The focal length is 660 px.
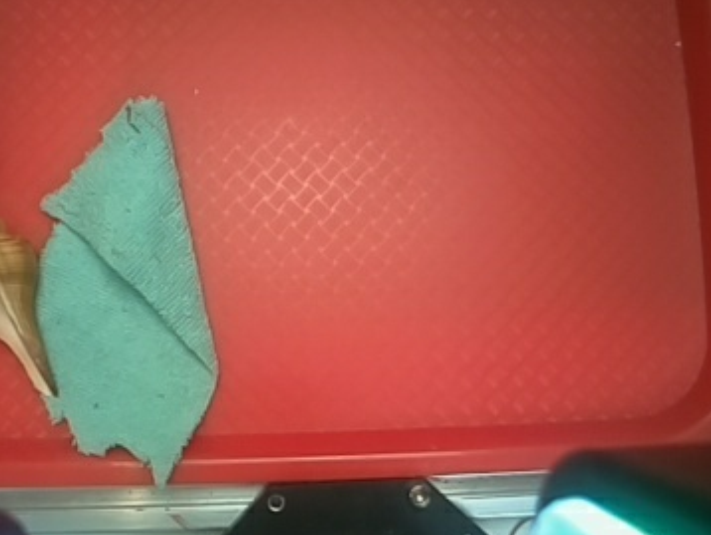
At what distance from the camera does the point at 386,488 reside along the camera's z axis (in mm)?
262

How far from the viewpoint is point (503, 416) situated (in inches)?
11.28

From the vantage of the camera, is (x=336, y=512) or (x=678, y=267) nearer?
(x=336, y=512)

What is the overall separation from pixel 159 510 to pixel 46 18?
0.739ft

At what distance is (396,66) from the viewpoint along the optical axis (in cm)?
30.2

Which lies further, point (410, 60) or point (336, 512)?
point (410, 60)

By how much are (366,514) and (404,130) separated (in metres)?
0.17

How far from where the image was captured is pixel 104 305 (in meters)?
0.27

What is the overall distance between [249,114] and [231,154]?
0.064 feet

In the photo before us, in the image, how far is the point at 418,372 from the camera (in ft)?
0.94

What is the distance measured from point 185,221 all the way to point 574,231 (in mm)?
171

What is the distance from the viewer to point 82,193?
10.80 inches

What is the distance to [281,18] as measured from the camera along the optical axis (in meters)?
0.30

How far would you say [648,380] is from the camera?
29.4 centimetres

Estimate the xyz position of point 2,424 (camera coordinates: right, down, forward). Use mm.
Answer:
(-152, 67, 267)

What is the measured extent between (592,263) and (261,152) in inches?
6.11

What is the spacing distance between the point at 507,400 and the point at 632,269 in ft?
0.27

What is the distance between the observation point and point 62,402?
267mm

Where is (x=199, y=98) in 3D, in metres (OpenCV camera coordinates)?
(-0.069, -0.075, 0.291)

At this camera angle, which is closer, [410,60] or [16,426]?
[16,426]

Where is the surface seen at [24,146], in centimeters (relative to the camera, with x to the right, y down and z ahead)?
(-14.6, -5.5, 28.2)
